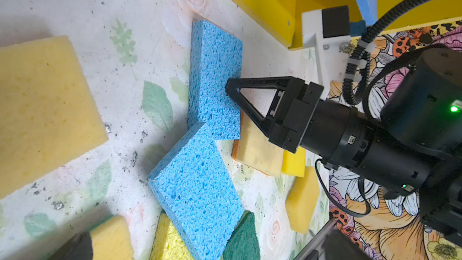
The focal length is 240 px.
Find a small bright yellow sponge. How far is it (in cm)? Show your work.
Pixel: (302, 200)
Edge pixels: (293, 229), (312, 166)
Size in pixels = √((312 - 293)² + (229 - 166)²) = 66 px
Actual size ≈ 12.4 cm
Distance from the camera = focal length · actual size / size in pixels = 240 · 12.4 / 66 = 45.1 cm
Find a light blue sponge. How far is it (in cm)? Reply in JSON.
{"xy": [190, 182], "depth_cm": 21.8}
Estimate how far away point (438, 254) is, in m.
0.596
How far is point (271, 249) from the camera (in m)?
0.401
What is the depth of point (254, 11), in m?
0.348
